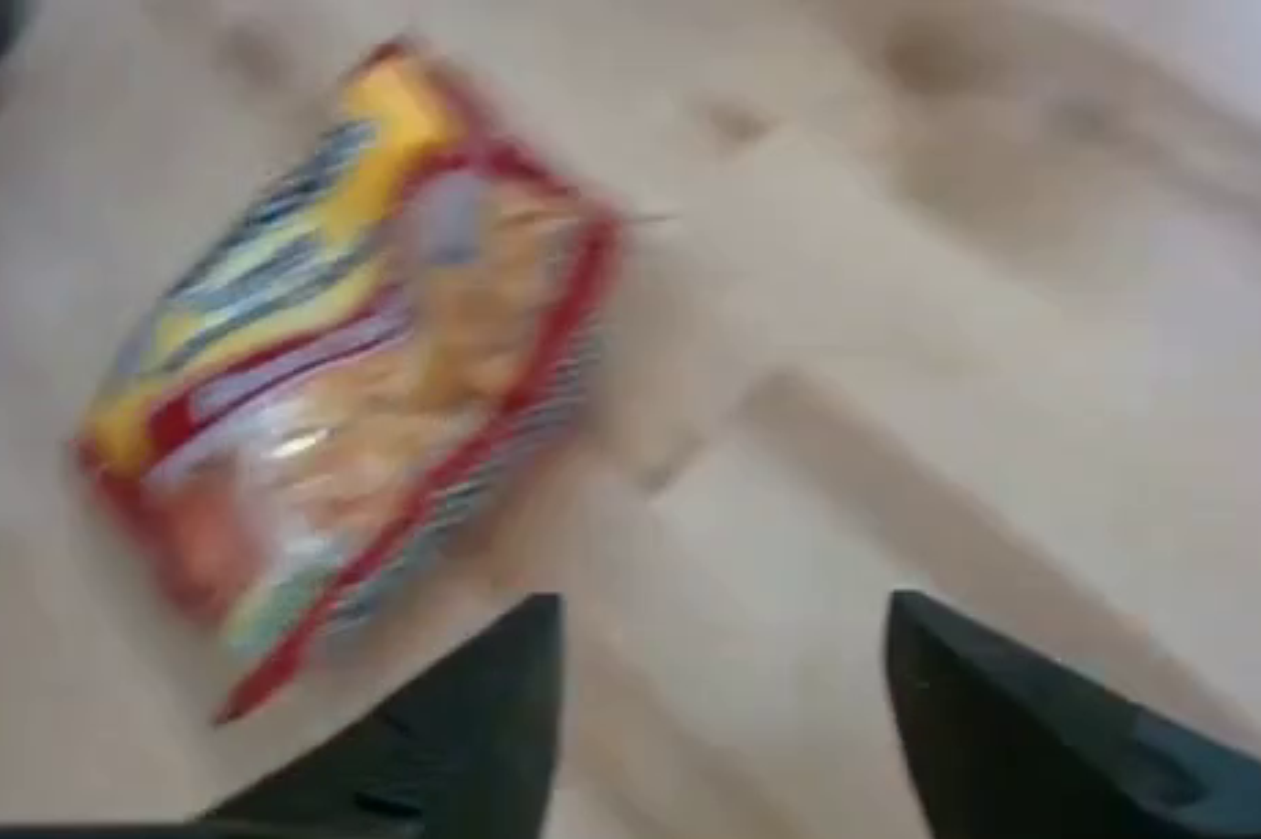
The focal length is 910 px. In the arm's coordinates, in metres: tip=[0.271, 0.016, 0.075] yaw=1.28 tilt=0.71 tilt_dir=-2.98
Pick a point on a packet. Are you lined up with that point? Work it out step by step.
Packet: pixel (338, 385)
Where the gripper would land if lowered vertically: (858, 682)
Error right in the picture ~ -0.104 m
Error up in the picture ~ 0.064 m
Picture right, in the arm's axes = (cos(yaw), sin(yaw)) = (cos(1.28), sin(1.28)) = (0.287, 0.958)
Picture up, in the arm's axes = (-sin(yaw), cos(yaw)) = (-0.958, 0.287)
Move = error right * picture right + error up * picture up = -0.104 * (0.287, 0.958) + 0.064 * (-0.958, 0.287) = (-0.091, -0.081) m
Goal = tip + move = (0.271, 0.016) + (-0.091, -0.081) = (0.180, -0.065) m
Distance to move = sqrt((-0.091)**2 + (-0.081)**2) = 0.122 m
Lined up (within 0.02 m)? 0.122 >= 0.02, so no
